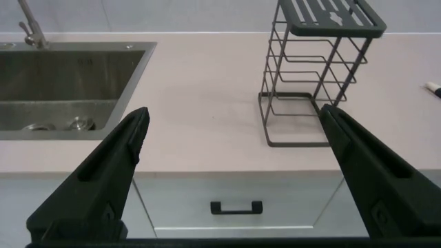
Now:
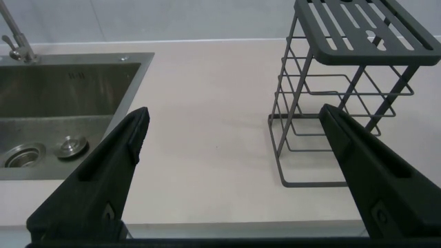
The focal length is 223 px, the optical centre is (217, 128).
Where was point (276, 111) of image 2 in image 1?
[264, 90]
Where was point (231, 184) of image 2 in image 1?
[225, 144]
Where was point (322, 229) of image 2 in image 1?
[299, 178]
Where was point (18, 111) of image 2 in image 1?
[28, 94]
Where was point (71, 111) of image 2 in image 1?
[78, 96]
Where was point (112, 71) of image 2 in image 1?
[118, 58]
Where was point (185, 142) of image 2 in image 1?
[186, 113]
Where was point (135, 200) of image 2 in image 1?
[144, 155]
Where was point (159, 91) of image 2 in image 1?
[162, 74]
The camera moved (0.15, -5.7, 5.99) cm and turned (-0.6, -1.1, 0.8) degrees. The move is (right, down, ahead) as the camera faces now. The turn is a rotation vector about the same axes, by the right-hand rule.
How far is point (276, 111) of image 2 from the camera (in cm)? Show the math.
Match in image 1: (264, 90)
Lens distortion: small
Without the rotation = (264, 90) rotated by (0.6, 1.1, -0.8) degrees = (268, 87)
Shift in y = 87 - 111 = -24 px
Pixels from centre = 87 - 128 = -41 px
Depth = (focal length × move down - pixels from centre × move ahead) / shift = (223 × (-5.7) - (-41) × 5.99) / (-24) = (-1271.1 - (-245.59)) / (-24) = -1025.51 / (-24) = 42.7 cm
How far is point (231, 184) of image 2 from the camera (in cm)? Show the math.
Match in image 1: (225, 144)
Lens distortion: small
Without the rotation = (225, 144) rotated by (0.6, 1.1, -0.8) degrees = (229, 142)
Shift in y = 142 - 184 = -42 px
Pixels from centre = 142 - 128 = 14 px
Depth = (focal length × move down - pixels from centre × move ahead) / shift = (223 × (-5.7) - 14 × 5.99) / (-42) = (-1271.1 - 83.86) / (-42) = -1354.96 / (-42) = 32.3 cm
